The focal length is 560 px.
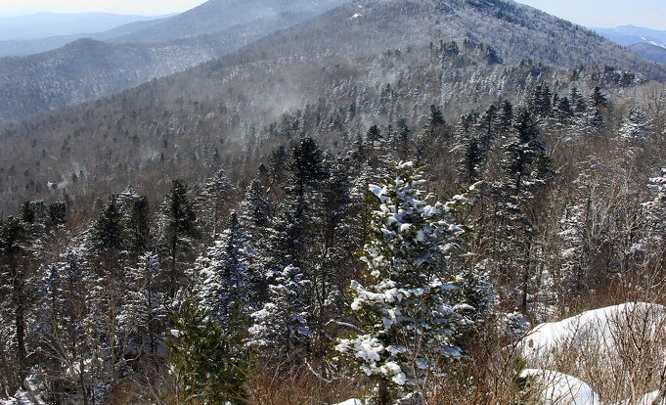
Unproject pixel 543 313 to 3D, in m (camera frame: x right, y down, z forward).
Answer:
(9.32, 4.94, 24.81)

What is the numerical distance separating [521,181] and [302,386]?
24.2 metres

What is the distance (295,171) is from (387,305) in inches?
723

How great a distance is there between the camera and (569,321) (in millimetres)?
12909

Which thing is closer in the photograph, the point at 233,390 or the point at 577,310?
the point at 233,390

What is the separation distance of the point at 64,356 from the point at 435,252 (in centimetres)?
1318

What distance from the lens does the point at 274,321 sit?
2199 cm

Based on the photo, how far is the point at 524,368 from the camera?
27.4ft

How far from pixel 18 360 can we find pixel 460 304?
2823 centimetres

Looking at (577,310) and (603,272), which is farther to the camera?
(603,272)

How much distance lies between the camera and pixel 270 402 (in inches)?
363

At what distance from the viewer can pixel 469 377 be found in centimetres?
866

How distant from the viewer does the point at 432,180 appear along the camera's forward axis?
149 feet

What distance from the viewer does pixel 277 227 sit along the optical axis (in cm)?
2795

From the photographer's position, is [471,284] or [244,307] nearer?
[471,284]

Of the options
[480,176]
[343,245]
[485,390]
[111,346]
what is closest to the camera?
[485,390]

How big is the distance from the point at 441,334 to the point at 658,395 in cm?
636

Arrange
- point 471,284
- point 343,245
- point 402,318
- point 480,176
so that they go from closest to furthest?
point 402,318
point 471,284
point 343,245
point 480,176

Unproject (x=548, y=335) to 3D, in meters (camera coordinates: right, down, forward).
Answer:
(5.23, 3.23, 13.61)

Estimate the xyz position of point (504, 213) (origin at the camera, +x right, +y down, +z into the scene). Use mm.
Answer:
(9877, 667, 32313)

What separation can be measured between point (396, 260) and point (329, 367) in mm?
5672

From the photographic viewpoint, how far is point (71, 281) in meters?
27.5

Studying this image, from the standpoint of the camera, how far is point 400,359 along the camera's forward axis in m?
11.8
